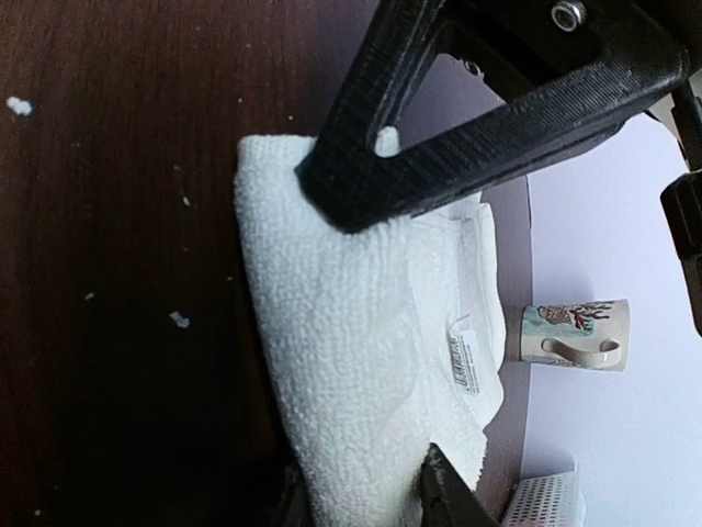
The actual distance between the spot at pixel column 468, row 445 and the spot at pixel column 471, row 416 is close to 1.4 cm.
From the lens, the spot at pixel column 471, row 416 is about 14.8 cm away.
The range from the camera to the spot at pixel column 468, row 445 is 13.8 cm.
Measured from the camera, the farther of the spot at pixel column 577, row 436 and the spot at pixel column 445, row 275 is the spot at pixel column 577, row 436.
The range from the camera to the spot at pixel column 646, row 165 is 41.0 cm.
In this image, the depth of the spot at pixel column 564, row 328 is roughly 39.2 cm.
The spot at pixel column 393, row 79 is at a depth of 6.7 cm.
